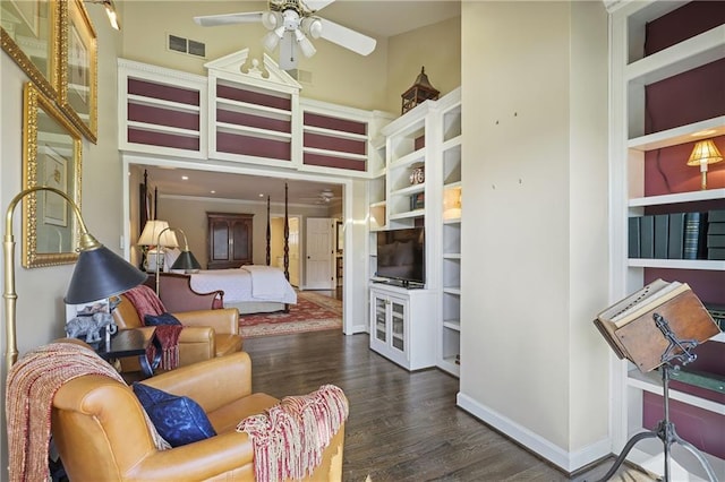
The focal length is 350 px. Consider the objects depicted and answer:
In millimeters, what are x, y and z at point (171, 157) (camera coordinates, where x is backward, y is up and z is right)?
(-3551, 855, -1960)

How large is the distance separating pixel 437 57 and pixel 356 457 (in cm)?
408

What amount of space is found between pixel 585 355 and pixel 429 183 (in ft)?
6.71

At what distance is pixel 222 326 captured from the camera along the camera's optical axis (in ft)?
10.1

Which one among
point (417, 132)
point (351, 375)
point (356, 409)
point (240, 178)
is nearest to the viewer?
point (356, 409)

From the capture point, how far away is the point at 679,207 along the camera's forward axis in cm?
195

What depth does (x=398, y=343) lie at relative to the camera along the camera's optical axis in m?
3.61

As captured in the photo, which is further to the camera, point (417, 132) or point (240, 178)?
point (240, 178)

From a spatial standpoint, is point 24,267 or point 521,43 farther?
point 521,43

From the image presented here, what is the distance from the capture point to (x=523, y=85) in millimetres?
2180

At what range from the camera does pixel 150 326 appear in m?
2.53

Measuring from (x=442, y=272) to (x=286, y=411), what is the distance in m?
2.57

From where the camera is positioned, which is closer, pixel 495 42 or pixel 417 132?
pixel 495 42

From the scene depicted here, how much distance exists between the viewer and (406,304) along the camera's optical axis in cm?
344

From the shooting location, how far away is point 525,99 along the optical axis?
85.4 inches

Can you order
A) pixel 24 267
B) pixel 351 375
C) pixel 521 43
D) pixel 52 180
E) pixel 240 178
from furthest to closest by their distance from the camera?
pixel 240 178 → pixel 351 375 → pixel 521 43 → pixel 52 180 → pixel 24 267

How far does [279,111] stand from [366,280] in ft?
7.89

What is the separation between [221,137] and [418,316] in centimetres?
280

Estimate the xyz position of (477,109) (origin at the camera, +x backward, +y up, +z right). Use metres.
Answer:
(-2.54, 0.97, 0.84)

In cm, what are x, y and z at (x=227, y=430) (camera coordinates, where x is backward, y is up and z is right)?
(-149, -82, -58)

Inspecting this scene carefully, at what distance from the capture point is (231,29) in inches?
153

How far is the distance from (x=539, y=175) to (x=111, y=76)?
3.55 metres

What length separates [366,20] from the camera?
171 inches
